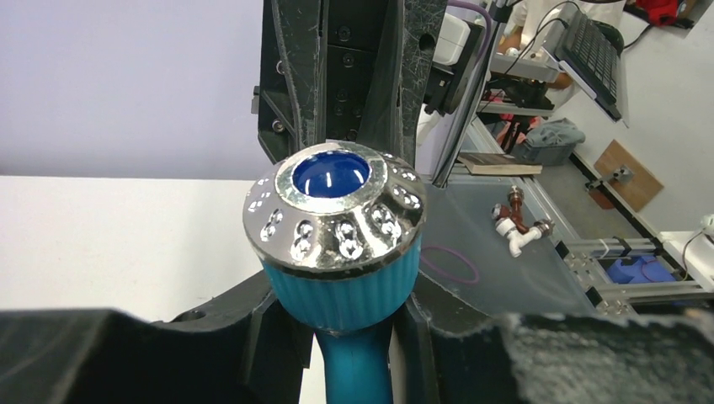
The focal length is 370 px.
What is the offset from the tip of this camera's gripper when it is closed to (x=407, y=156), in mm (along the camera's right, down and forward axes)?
(24, -37, 3)

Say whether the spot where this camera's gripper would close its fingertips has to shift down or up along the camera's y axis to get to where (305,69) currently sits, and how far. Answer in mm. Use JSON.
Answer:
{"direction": "up", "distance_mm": 71}

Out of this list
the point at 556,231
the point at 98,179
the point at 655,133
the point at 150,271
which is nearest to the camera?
the point at 150,271

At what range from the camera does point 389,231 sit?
0.08 m

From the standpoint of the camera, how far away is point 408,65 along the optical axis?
156 mm

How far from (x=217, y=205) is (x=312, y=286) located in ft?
2.40

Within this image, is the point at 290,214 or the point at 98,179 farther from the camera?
the point at 98,179

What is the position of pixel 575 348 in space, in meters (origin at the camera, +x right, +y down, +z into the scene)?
(0.019, 0.013, 0.032)

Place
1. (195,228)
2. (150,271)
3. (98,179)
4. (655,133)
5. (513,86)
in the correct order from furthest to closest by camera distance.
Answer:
(655,133)
(513,86)
(98,179)
(195,228)
(150,271)

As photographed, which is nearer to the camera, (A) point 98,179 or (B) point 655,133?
(A) point 98,179

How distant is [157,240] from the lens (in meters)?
0.66

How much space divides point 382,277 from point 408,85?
0.10 m

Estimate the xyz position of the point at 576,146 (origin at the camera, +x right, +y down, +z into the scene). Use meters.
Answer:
(1.582, -0.437, 2.675)

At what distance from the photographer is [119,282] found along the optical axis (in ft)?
1.93

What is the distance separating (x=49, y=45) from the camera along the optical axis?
62.1 centimetres

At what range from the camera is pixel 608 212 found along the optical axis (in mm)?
2323

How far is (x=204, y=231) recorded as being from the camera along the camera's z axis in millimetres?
693

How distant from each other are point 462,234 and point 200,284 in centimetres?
52.8

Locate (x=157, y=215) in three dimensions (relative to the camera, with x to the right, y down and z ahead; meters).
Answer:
(-0.397, 0.017, 0.706)

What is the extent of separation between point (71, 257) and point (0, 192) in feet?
0.79

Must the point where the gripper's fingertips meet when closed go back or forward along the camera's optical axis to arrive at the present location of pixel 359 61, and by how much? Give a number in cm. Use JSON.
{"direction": "forward", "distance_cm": 3.3}

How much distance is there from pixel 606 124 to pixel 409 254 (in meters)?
2.93

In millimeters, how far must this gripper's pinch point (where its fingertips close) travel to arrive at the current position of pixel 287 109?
75

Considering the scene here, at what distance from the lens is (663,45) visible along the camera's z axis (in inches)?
82.89

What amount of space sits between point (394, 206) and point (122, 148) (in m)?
0.87

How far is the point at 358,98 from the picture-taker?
0.633ft

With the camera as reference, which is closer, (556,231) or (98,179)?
(98,179)
